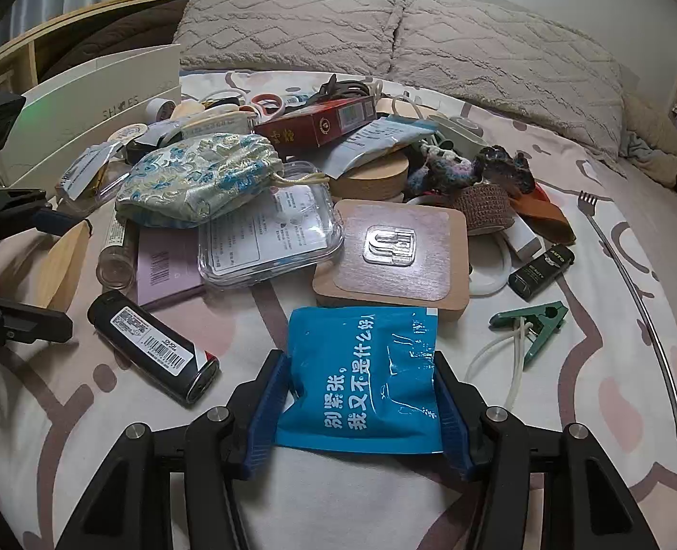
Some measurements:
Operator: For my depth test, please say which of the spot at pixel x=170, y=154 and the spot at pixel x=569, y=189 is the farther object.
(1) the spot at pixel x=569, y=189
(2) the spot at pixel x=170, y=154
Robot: 1
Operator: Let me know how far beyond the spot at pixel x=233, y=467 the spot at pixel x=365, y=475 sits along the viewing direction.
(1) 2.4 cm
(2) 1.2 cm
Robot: 1
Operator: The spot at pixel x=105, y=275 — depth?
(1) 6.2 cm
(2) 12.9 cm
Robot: 2
